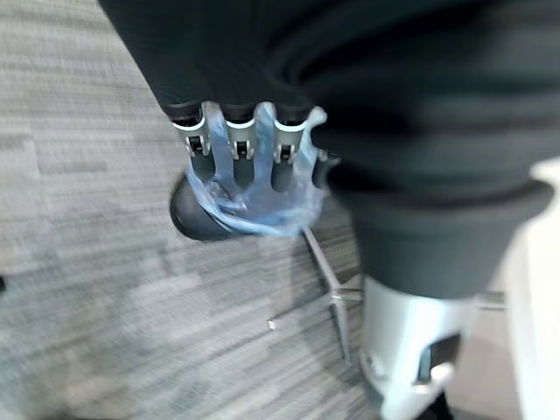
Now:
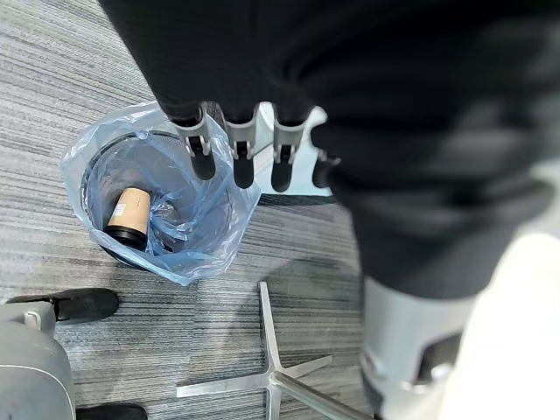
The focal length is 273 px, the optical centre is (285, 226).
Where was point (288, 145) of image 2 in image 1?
on the gripper
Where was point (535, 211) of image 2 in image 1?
on the gripper
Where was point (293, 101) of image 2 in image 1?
on the gripper
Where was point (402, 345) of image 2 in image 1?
on the gripper
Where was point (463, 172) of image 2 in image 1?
on the gripper
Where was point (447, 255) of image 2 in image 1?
on the gripper
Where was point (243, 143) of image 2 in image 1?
on the gripper
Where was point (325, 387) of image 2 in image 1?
hidden
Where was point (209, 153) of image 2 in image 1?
on the gripper
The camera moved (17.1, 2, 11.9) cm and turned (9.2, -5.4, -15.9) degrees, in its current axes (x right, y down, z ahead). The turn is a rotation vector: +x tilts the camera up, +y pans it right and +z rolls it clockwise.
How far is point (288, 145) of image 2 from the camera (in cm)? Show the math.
Match in image 1: it moves with the camera, so can't triangulate
Depth ≈ 13.9 cm
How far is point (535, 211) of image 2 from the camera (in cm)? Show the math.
Match in image 1: it moves with the camera, so can't triangulate
Depth ≈ 6.1 cm
